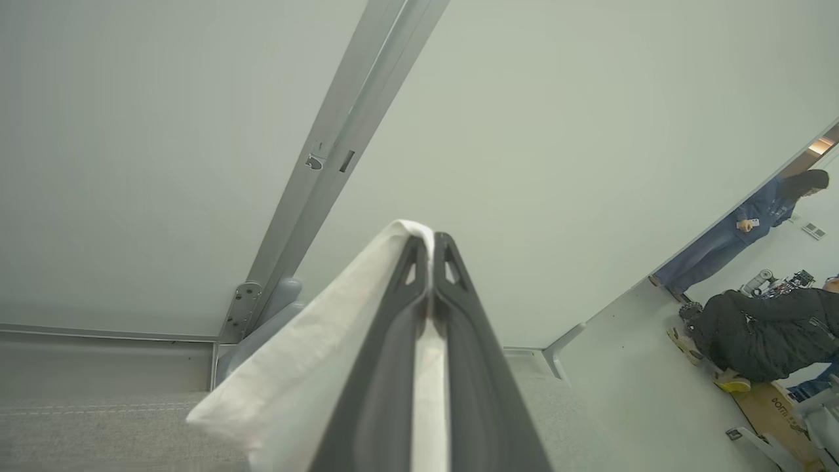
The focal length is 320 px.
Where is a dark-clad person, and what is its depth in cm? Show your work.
Pixel: (760, 334)
Opposite edges: (752, 298), (763, 381)
Span in pixels = sqrt((763 - 752)**2 + (381 - 298)**2) = 84 px
Physical span ~ 53.0 cm
Depth = focal length * physical span / span in pixels = 320 * 53.0 / 84 = 201.9 cm
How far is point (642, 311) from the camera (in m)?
2.32
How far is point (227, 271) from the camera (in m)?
0.48
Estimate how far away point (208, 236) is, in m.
0.43
